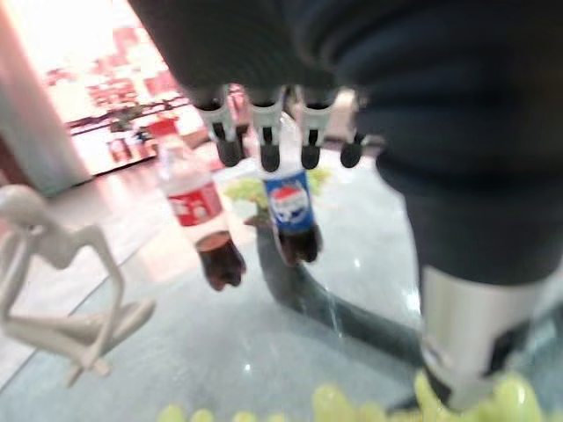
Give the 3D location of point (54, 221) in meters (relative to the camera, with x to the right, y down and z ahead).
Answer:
(-0.239, -0.006, 0.288)

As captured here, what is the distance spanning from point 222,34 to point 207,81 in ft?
0.045

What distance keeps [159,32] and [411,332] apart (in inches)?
12.02

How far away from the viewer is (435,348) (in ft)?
0.245

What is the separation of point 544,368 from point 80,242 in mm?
452

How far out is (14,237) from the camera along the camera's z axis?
0.853ft

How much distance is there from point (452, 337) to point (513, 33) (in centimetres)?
6.4

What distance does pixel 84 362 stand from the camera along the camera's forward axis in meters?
0.301

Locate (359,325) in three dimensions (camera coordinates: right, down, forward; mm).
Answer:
(79, 106, 296)

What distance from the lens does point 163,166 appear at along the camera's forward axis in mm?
315

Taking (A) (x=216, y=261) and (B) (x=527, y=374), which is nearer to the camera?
(B) (x=527, y=374)

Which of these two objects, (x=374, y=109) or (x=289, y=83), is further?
(x=289, y=83)

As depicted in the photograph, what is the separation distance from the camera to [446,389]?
0.083 metres

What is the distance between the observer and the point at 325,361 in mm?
268

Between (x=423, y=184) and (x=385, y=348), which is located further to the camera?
(x=385, y=348)

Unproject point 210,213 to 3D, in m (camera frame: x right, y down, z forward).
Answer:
(-0.090, -0.017, 0.330)

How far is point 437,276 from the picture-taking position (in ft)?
0.211

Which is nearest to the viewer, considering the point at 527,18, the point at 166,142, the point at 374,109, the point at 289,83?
the point at 527,18

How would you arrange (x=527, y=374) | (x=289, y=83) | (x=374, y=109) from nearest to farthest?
(x=374, y=109)
(x=289, y=83)
(x=527, y=374)

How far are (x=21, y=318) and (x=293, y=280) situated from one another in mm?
295

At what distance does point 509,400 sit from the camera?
14.7 centimetres

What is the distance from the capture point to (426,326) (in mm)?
77

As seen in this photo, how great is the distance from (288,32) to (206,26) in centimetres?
1.9
